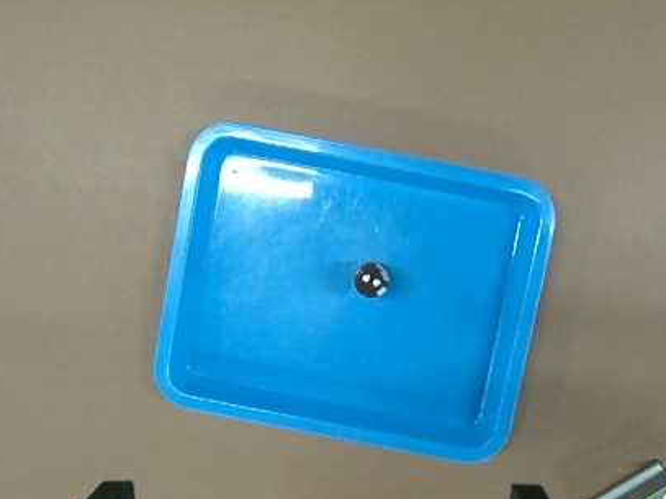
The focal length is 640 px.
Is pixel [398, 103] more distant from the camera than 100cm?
no
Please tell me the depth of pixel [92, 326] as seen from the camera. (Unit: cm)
About 62.2cm from the camera.
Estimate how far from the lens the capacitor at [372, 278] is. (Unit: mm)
That's 547mm.
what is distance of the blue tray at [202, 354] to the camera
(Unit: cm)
Approximately 61.4cm.
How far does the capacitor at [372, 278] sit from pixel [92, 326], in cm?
Estimated: 28.2cm.
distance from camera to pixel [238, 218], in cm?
I'd say 60.7cm.
